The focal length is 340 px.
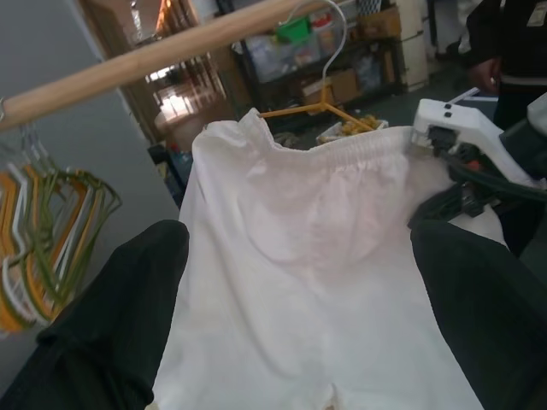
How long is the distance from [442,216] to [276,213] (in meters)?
0.15

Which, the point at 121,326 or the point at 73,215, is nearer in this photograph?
the point at 121,326

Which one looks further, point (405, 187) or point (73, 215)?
point (73, 215)

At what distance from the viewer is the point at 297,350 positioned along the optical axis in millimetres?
319

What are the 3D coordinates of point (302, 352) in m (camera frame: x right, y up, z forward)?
(0.028, -0.137, 0.318)

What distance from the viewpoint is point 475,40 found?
2.808ft

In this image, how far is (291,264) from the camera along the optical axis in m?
0.34

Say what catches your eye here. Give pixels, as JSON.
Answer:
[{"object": "wire hanger", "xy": [318, 108]}]

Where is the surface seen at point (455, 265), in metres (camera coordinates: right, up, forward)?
(0.043, -0.014, 0.080)

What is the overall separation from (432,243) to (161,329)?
7.4 centimetres

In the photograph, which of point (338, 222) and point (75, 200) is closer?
point (338, 222)

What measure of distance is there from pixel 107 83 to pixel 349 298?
325 millimetres

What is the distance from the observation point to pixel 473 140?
26.4 centimetres

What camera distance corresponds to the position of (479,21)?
843 mm

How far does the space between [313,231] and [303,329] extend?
9.6 centimetres

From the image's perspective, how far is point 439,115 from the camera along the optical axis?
26.4 cm

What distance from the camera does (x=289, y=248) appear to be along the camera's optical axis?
337 mm

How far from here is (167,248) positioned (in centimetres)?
8.8
